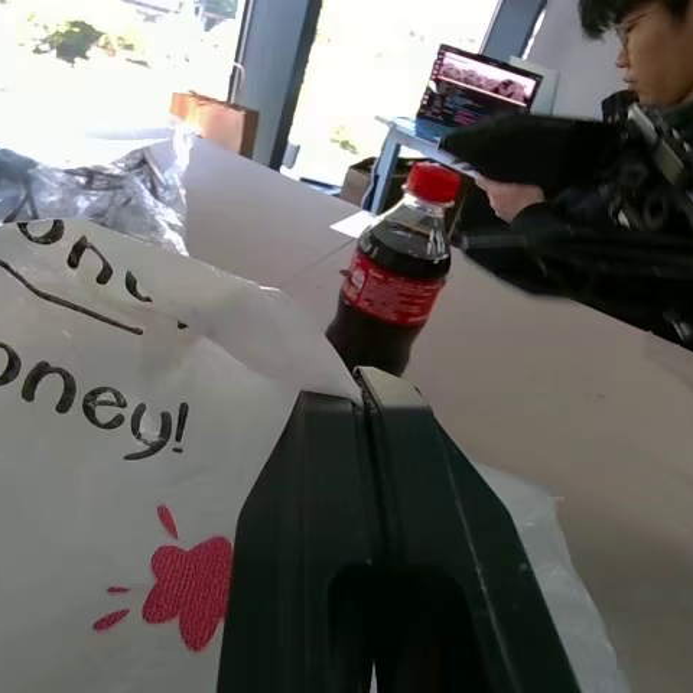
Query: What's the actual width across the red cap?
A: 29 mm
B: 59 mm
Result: A: 29 mm
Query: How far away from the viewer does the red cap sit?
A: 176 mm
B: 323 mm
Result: B: 323 mm
